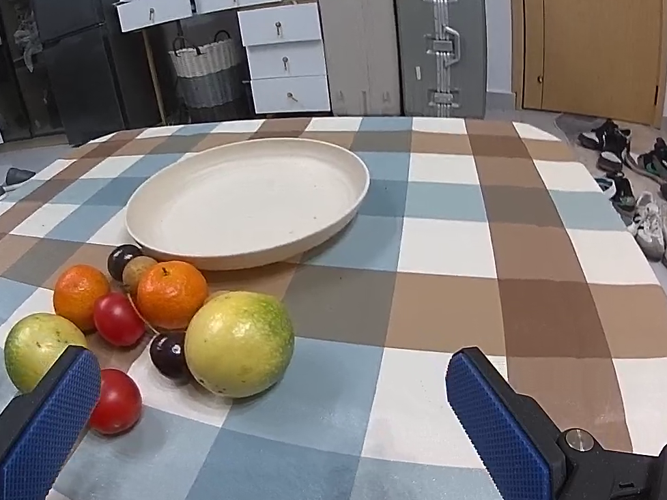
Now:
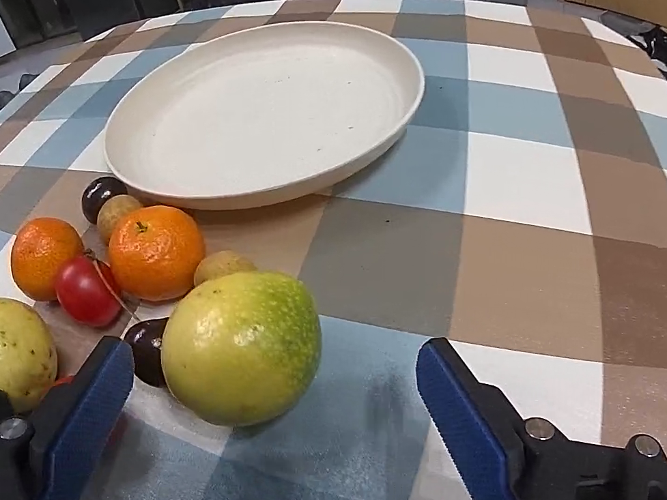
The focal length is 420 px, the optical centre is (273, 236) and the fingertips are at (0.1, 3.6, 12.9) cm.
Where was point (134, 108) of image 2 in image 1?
[150, 195]
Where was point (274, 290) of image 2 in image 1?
[264, 298]
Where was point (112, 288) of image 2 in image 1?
[140, 315]
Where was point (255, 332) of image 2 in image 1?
[252, 318]
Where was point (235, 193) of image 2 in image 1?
[231, 254]
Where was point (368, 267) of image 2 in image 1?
[326, 306]
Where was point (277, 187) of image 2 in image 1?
[262, 250]
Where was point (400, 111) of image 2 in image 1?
[352, 202]
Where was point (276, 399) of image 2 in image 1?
[265, 366]
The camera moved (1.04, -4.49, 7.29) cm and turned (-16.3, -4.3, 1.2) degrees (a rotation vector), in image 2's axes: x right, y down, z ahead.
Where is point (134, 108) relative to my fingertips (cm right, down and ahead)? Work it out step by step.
In image 1: (150, 195)
Lens distortion: too large to triangulate
Depth by eye ≈ 29.3 cm
Right of the camera ≈ -10.5 cm
Down from the camera ≈ -9.7 cm
Offset = (right, down, depth) - fingertips = (-10.5, -9.7, 29.3) - (0.1, 3.6, 12.9) = (-10.6, -13.3, 16.4) cm
Between the fingers? no
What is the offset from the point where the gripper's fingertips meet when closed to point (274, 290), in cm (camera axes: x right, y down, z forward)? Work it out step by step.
In image 1: (264, 298)
Lens distortion: small
Corrected for the turn = (264, 298) rotated by (16.3, 4.3, -1.2) degrees = (296, 177)
Disparity in y = 177 - 290 = -113 px
Pixels from centre = 177 - 236 = -59 px
Depth = (focal length * move down - pixels from centre * move ahead) / disparity = (420 * (-4.49) - (-59) * 7.29) / (-113) = (-1885.8 - (-430.11)) / (-113) = -1455.69 / (-113) = 12.9 cm
Right of the camera = (x - centre x) * depth / focal length = (274 - 273) * 12.9 / 420 = 0.0 cm
Down from the camera = (y - centre y) * depth / focal length = (290 - 236) * 12.9 / 420 = 1.7 cm
Offset = (right, down, depth) - fingertips = (0.0, 1.7, 12.9) - (0.1, 3.6, 12.9) = (-0.1, -1.9, 0.0) cm
Between the fingers? no
